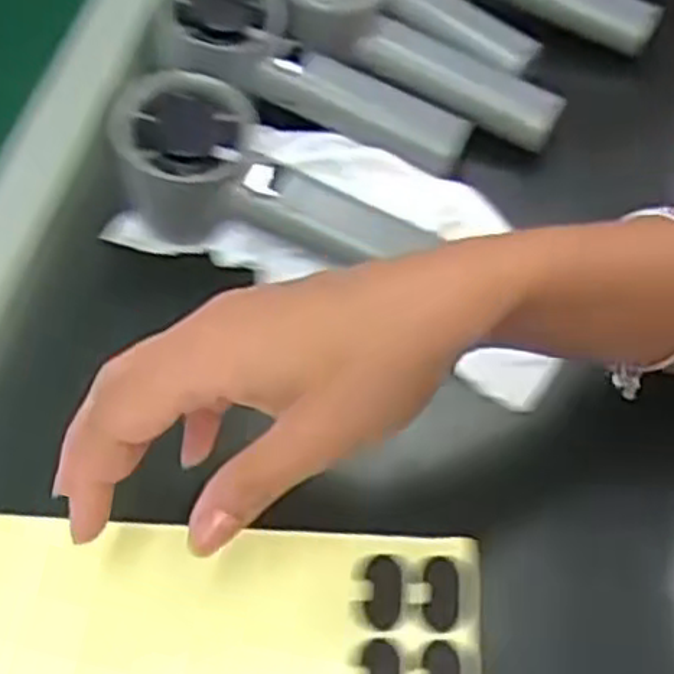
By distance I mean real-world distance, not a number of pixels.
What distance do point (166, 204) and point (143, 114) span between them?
4.6 centimetres

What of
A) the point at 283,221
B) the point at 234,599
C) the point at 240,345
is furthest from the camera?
the point at 283,221

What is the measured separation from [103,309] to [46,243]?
38mm

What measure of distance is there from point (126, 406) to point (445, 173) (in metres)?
0.227

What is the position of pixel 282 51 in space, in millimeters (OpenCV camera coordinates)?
(-26, -138, 454)

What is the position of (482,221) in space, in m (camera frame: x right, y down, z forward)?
(0.069, -0.054, 0.434)

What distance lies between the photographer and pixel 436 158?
454 mm

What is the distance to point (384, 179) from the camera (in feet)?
1.467

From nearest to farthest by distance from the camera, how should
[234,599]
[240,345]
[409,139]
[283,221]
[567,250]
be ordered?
1. [240,345]
2. [567,250]
3. [234,599]
4. [283,221]
5. [409,139]

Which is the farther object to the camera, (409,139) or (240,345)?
(409,139)

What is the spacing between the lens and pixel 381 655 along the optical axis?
33.7 cm

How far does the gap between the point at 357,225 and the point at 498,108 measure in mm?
110

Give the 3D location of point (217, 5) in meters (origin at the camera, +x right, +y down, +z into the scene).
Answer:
(-0.057, -0.159, 0.455)

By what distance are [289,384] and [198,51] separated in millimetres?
220

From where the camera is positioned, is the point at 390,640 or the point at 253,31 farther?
the point at 253,31

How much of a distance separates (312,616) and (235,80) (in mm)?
255

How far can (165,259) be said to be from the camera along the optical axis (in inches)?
17.29

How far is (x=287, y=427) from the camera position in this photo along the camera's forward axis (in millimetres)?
286

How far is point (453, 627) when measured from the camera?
34.2 centimetres

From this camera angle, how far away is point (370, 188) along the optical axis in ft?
1.462

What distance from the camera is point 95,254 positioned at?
433mm

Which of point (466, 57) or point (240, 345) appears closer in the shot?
point (240, 345)

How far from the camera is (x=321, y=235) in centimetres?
41.2
